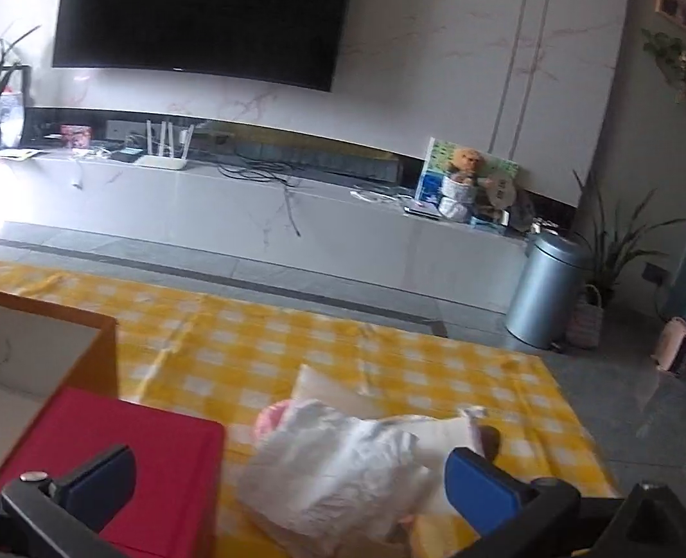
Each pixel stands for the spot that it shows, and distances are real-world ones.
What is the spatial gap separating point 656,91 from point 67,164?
2548 mm

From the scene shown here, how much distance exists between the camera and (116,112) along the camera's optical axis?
181.7cm

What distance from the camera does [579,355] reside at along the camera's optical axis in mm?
1715

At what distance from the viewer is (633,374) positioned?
1.689m

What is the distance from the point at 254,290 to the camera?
1.593 m

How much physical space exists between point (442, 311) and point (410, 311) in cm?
14.5

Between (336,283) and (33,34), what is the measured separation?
176.0 centimetres

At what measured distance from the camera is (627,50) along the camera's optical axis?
5.566 ft

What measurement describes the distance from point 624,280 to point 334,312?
154.2cm

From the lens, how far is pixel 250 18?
158.5cm

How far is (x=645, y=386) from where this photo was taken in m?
1.618

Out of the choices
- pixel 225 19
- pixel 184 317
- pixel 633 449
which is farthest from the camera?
pixel 225 19

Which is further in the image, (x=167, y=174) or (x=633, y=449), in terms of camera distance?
(x=167, y=174)

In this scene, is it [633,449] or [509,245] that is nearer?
[633,449]

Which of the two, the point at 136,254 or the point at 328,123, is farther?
the point at 328,123

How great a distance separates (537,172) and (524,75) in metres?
0.416

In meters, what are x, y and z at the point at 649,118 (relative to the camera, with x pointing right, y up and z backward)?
(1.417, 0.771, -1.801)

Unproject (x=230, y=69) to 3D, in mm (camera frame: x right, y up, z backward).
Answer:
(-400, 799, -1665)

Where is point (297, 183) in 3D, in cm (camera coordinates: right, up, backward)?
(-16.6, 36.2, -179.5)

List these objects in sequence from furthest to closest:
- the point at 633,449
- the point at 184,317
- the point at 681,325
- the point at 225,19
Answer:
the point at 681,325 → the point at 225,19 → the point at 633,449 → the point at 184,317

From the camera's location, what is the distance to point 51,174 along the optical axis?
165.0 centimetres

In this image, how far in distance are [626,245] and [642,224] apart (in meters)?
0.163

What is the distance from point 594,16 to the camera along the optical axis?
1.627m
